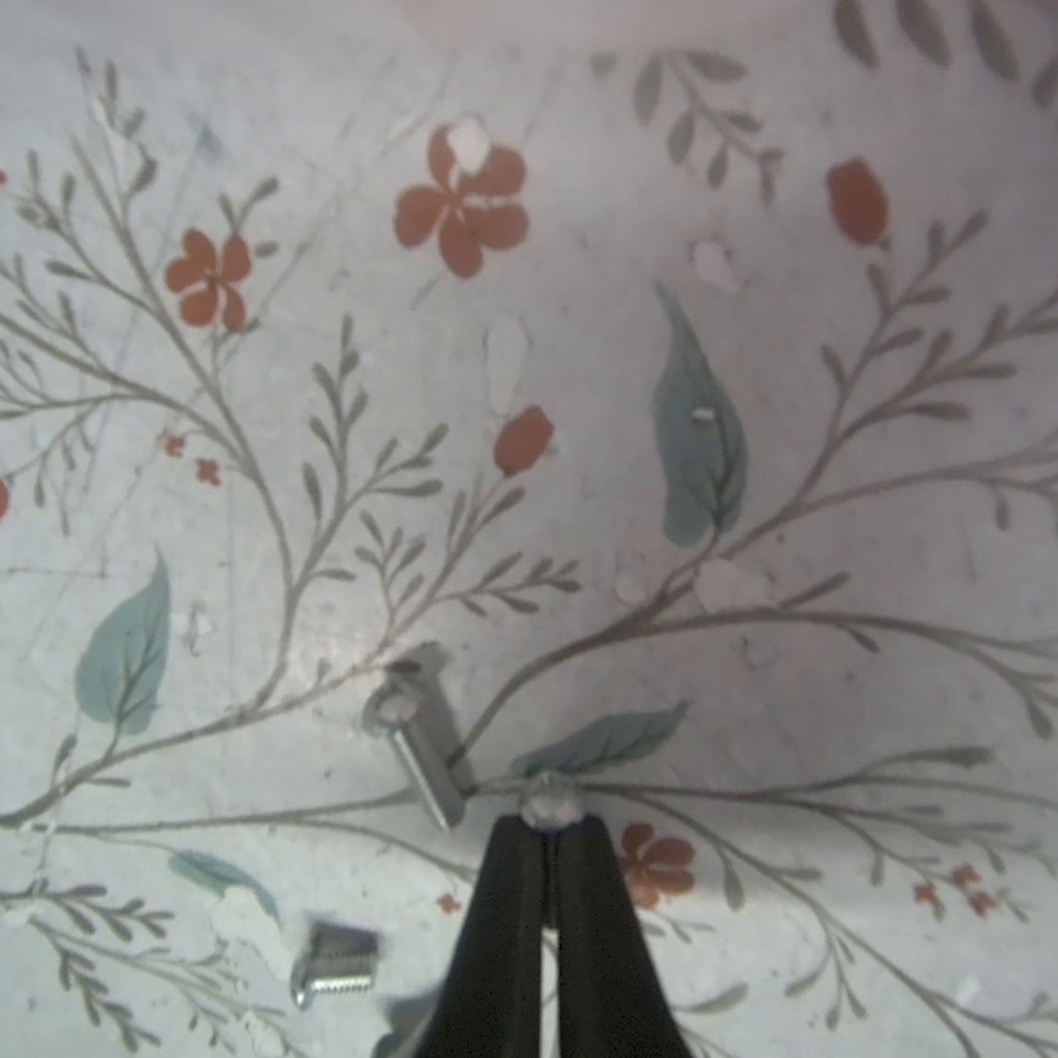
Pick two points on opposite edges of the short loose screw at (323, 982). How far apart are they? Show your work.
True size: about 1.5 cm
Endpoints: (290, 983), (372, 982)
Size in pixels = sqrt((372 - 290)^2 + (983 - 982)^2) = 82 px
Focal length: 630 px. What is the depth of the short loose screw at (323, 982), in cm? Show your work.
Depth = focal length * true size / size in pixels = 630 * 1.5 / 82 = 11.5 cm
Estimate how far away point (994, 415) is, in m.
0.081
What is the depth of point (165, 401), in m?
0.091
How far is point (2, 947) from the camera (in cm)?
12.1
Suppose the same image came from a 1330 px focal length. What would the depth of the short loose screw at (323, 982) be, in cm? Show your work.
Depth = focal length * true size / size in pixels = 1330 * 1.5 / 82 = 24.3 cm
